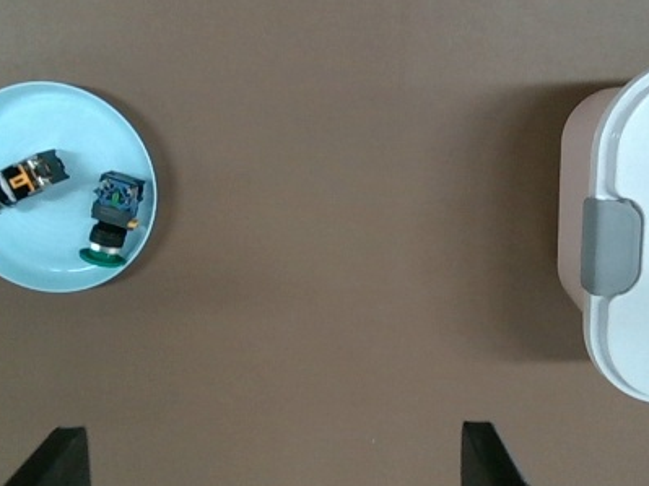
> need to line the fingers up with the orange switch at [18, 182], which way, left or right?
1: right 2: left
2
> What distance separates the orange switch at [18, 182] from the camera?
1: 520 mm 2: 852 mm
1
> Find the gripper-frame vertical offset from the pointing axis to the orange switch at [18, 182].
1: down by 44 mm 2: up by 44 mm
2
